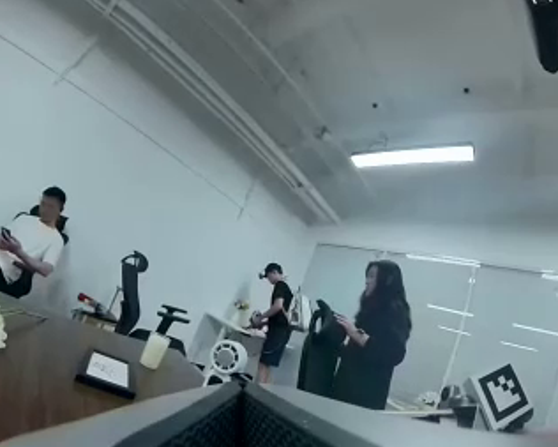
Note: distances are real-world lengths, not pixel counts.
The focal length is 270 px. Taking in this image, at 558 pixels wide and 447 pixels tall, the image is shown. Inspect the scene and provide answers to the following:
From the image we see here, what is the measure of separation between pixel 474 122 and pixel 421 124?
2.023 feet

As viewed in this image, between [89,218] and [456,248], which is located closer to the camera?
[89,218]

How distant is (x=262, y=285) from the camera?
3681mm

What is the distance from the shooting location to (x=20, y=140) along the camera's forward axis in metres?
1.62

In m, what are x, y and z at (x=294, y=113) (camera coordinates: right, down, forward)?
(0.210, -1.402, 3.362)

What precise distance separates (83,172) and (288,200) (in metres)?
2.80

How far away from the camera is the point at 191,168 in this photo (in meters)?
2.90

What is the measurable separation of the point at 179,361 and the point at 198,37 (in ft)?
10.93

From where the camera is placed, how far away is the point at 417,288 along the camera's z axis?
116.34 inches

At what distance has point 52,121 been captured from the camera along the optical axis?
1.82m

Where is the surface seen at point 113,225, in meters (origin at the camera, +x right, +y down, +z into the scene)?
(-1.575, -0.014, 2.263)

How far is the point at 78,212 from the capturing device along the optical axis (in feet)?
6.62

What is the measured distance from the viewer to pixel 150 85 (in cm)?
251.1

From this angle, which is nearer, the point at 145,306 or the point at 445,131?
the point at 145,306

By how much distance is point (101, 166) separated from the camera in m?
2.17

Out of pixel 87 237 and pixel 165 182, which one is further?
pixel 165 182

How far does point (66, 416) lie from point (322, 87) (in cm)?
369.9

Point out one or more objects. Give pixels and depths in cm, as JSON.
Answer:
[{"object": "fan", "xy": [226, 359], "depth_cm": 42.9}]
